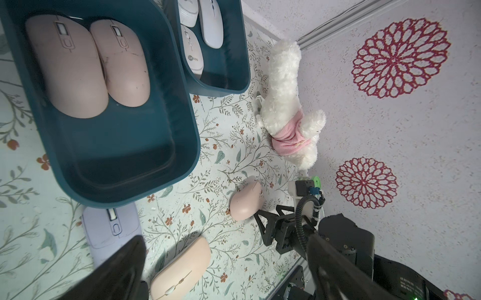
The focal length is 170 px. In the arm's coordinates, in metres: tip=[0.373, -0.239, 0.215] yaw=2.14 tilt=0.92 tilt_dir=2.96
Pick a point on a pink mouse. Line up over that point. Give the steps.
Pink mouse: at (246, 201)
Going straight down, the gripper lands at: (137, 203)
Gap right in the picture ≈ 0.227 m
Gap up in the picture ≈ -0.020 m
Picture right, in the arm's axes = (cos(yaw), sin(yaw)) = (cos(2.14), sin(2.14)) = (-0.539, 0.842)
Picture up, in the arm's axes = (-sin(yaw), cos(yaw)) = (-0.842, -0.539)
Move = gap right * picture right + gap up * picture up = 0.227 * (-0.539, 0.842) + (-0.020) * (-0.842, -0.539) = (-0.106, 0.202) m
Target = tip + move = (0.373, -0.239) + (-0.106, 0.202) = (0.267, -0.037) m
Distance to move = sqrt((-0.106)^2 + 0.202^2) = 0.228 m
Already lined up (within 0.02 m)? 0.228 >= 0.02, so no
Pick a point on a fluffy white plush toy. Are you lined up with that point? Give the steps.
Fluffy white plush toy: at (293, 128)
Going straight down, the gripper lands at: (137, 203)
Gap right in the picture ≈ 0.315 m
Gap up in the picture ≈ 0.142 m
Picture right, in the arm's axes = (cos(yaw), sin(yaw)) = (cos(2.14), sin(2.14)) = (-0.539, 0.842)
Picture up, in the arm's axes = (-sin(yaw), cos(yaw)) = (-0.842, -0.539)
Move = gap right * picture right + gap up * picture up = 0.315 * (-0.539, 0.842) + 0.142 * (-0.842, -0.539) = (-0.289, 0.189) m
Target = tip + move = (0.373, -0.239) + (-0.289, 0.189) = (0.084, -0.050) m
Distance to move = sqrt((-0.289)^2 + 0.189^2) = 0.345 m
Lined up (within 0.02 m)? 0.345 >= 0.02, so no
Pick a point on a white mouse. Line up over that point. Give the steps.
White mouse: at (209, 14)
Going straight down, the gripper lands at: (137, 203)
Gap right in the picture ≈ 0.113 m
Gap up in the picture ≈ 0.358 m
Picture right, in the arm's axes = (cos(yaw), sin(yaw)) = (cos(2.14), sin(2.14)) = (-0.539, 0.842)
Picture up, in the arm's axes = (-sin(yaw), cos(yaw)) = (-0.842, -0.539)
Move = gap right * picture right + gap up * picture up = 0.113 * (-0.539, 0.842) + 0.358 * (-0.842, -0.539) = (-0.362, -0.098) m
Target = tip + move = (0.373, -0.239) + (-0.362, -0.098) = (0.011, -0.337) m
Distance to move = sqrt((-0.362)^2 + (-0.098)^2) = 0.375 m
Already lined up (within 0.02 m)? 0.375 >= 0.02, so no
